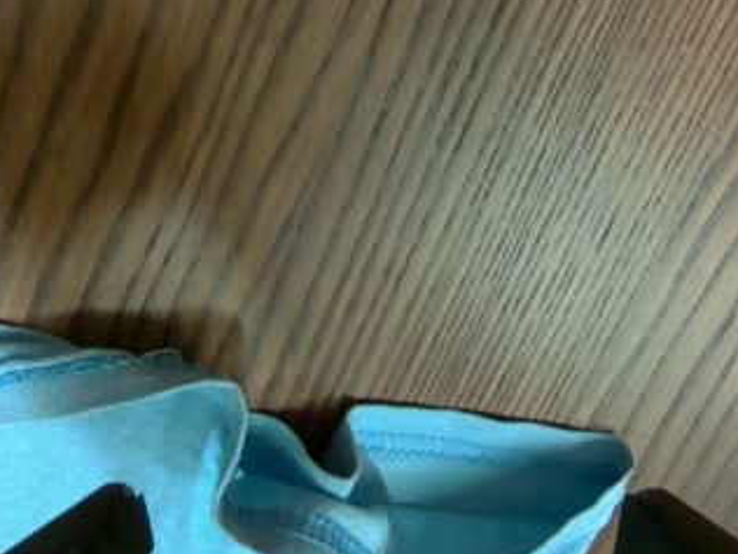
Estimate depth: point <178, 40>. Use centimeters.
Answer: approximately 14.1 cm
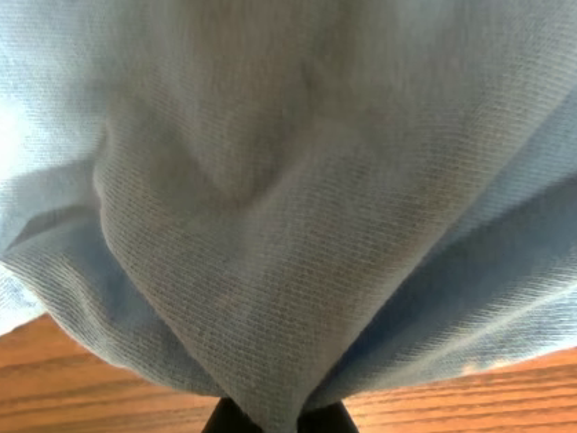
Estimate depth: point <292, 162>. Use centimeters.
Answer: approximately 9.6 cm
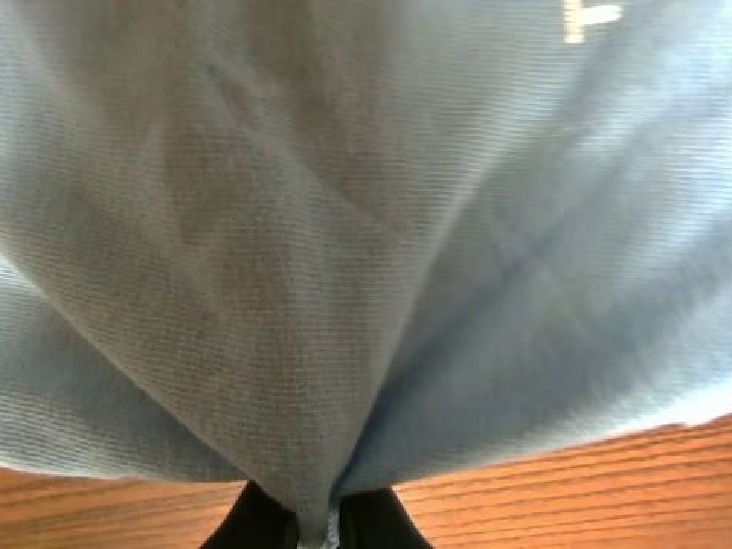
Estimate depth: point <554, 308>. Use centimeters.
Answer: approximately 11.1 cm
